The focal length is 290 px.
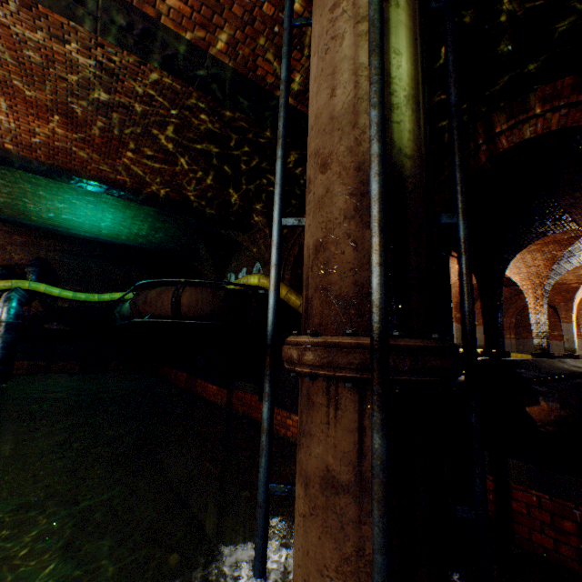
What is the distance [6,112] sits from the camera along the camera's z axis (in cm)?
568

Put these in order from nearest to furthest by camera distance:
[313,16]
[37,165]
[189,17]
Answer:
[313,16]
[189,17]
[37,165]

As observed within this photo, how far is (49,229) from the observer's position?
1092cm

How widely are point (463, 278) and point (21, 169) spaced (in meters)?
9.51

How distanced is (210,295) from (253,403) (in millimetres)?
2947

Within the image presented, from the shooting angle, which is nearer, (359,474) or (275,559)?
(359,474)

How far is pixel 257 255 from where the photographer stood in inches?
426

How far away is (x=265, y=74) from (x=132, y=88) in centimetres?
243

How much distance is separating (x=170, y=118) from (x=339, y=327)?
5.93 metres

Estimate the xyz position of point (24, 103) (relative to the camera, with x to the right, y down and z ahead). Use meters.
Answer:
(-5.06, -3.56, 5.52)

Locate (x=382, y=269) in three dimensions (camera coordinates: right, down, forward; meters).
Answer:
(0.50, -0.12, 1.59)

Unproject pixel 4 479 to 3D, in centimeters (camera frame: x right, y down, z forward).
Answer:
(-1031, 678, 1046)

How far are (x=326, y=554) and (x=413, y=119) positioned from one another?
2.94 metres

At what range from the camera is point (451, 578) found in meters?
3.06

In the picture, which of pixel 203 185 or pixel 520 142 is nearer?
pixel 520 142

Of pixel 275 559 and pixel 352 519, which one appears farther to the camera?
pixel 275 559

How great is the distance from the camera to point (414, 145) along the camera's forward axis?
212cm

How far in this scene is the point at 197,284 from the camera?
17.6 meters

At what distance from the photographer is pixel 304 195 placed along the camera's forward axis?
8602 millimetres

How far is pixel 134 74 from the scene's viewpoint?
462cm

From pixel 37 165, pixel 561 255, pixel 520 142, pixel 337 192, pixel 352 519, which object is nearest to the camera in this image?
pixel 352 519

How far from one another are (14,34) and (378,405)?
22.0ft

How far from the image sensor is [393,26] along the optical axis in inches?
87.9
